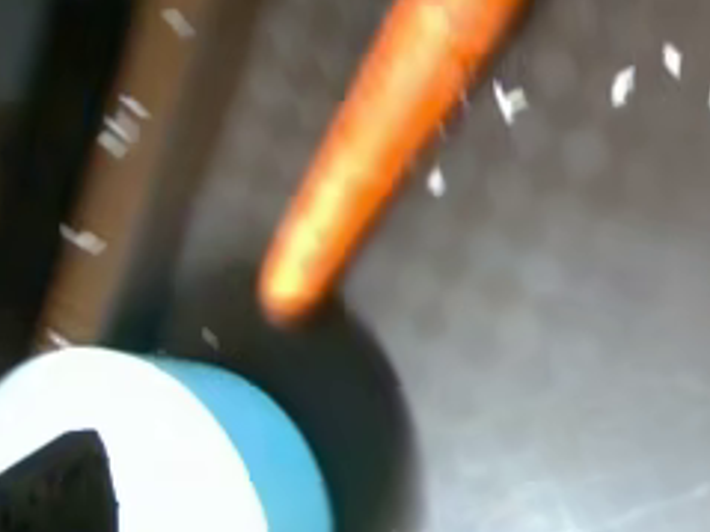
The spot at pixel (x=191, y=173) nearer to the lens than the spot at pixel (x=503, y=268)?
A) Yes
B) No
-> B
How far back from the lens is the spot at pixel (x=57, y=54)?
A) 44 millimetres
B) 327 millimetres
C) 86 millimetres
D) 168 millimetres
-> B
Depth reading at the spot at pixel (x=22, y=375)?
A) 197 millimetres
B) 129 millimetres
C) 302 millimetres
D) 84 millimetres
-> C
Guess how far the spot at pixel (x=286, y=191) is from the lens.
A) 454 millimetres
B) 310 millimetres
-> B
